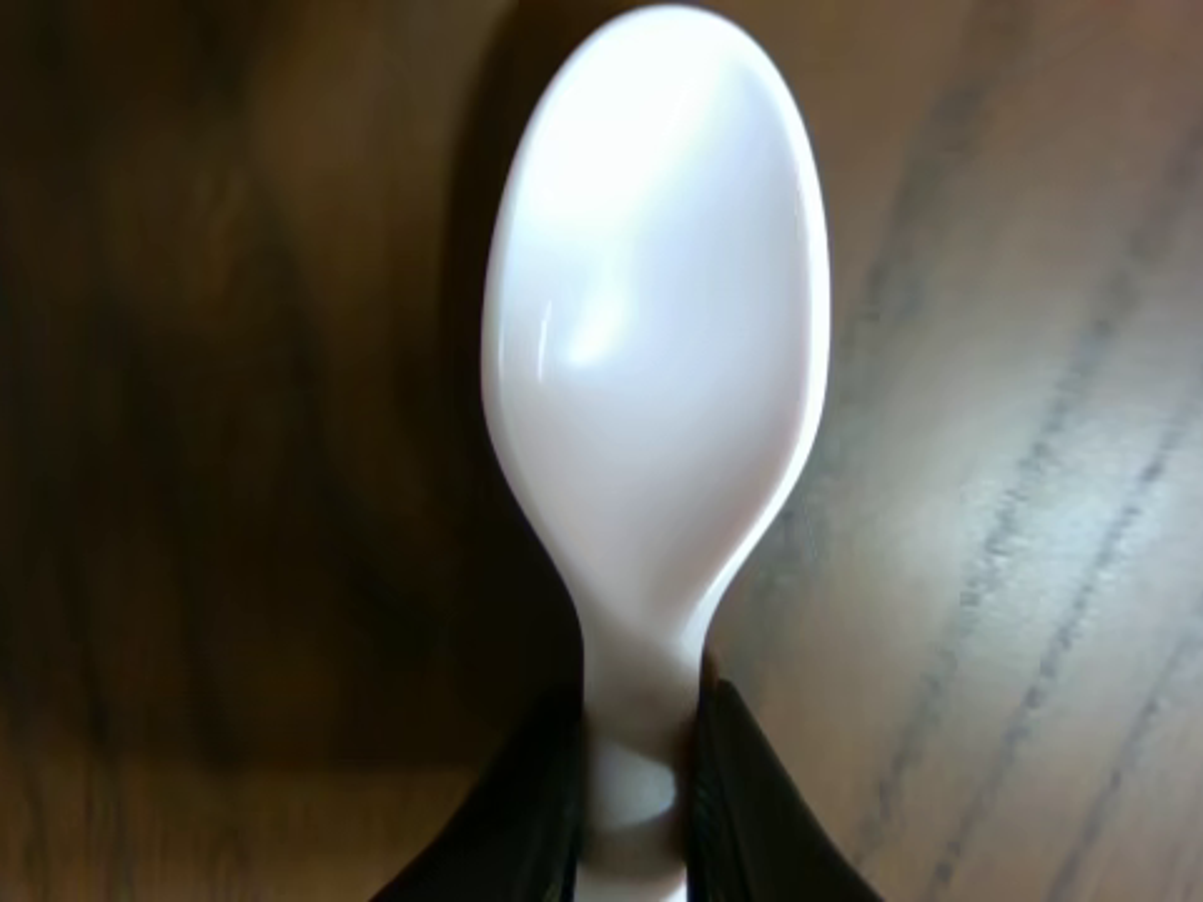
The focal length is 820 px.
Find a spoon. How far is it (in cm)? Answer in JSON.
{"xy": [657, 259], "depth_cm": 7.9}
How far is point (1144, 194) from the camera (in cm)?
8.0
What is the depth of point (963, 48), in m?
0.077
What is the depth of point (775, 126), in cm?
7.6
